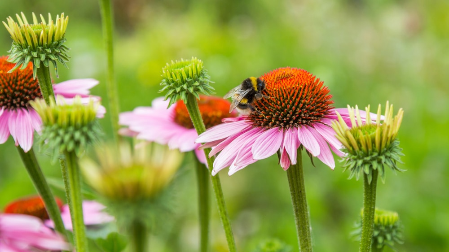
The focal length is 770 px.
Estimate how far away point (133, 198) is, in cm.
32.1
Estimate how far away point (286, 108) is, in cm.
35.6
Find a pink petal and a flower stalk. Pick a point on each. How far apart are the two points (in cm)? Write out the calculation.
Pink petal: at (222, 131), depth: about 34.3 cm
Flower stalk: at (300, 203), depth: about 31.6 cm
Gap across the image: about 4.3 cm
Depth gap = 34.3 - 31.6 = 2.7 cm
Straight-line distance = sqrt(gap across the image^2 + depth gap^2) = sqrt(4.3^2 + 2.7^2) = 5.1 cm
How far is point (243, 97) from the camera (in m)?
0.372
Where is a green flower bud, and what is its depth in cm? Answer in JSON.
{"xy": [134, 182], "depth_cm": 32.5}
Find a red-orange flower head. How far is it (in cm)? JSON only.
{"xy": [291, 99], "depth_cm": 35.9}
